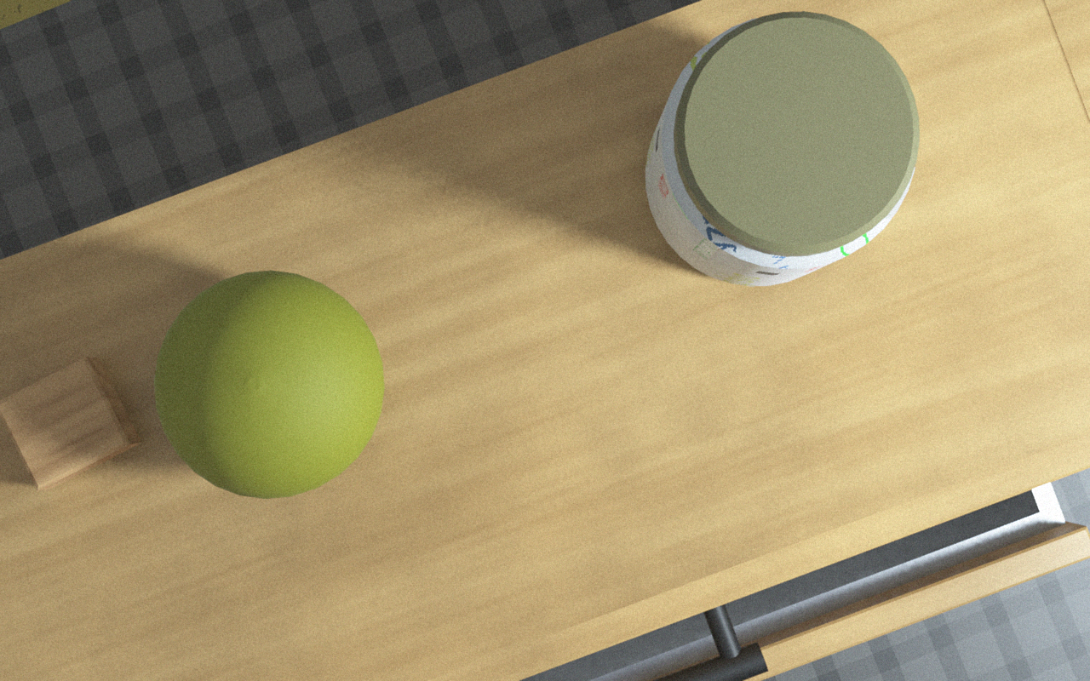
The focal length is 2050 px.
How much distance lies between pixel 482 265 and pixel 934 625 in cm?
40.3

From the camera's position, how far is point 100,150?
0.954 m

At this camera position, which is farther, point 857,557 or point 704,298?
point 857,557

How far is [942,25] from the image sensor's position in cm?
63.6

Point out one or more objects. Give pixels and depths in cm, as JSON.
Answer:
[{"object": "jar", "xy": [782, 149], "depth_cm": 52.2}, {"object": "ball", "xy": [269, 384], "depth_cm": 56.7}]

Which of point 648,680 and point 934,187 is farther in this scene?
point 648,680

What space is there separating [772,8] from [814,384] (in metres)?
0.118

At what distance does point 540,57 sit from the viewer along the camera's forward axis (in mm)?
955

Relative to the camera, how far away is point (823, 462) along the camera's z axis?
0.633 m

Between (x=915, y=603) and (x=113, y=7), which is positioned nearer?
(x=915, y=603)

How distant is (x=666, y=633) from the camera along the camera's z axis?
34.51 inches

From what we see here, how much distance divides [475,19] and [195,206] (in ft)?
1.139

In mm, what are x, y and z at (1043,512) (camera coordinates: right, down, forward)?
(201, 69, 826)

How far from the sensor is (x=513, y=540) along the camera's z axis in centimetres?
63.2

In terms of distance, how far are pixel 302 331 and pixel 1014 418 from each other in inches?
8.77

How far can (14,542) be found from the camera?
0.632 m

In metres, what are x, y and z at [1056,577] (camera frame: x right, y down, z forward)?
(0.237, 0.110, 0.949)

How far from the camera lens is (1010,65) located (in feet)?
2.087
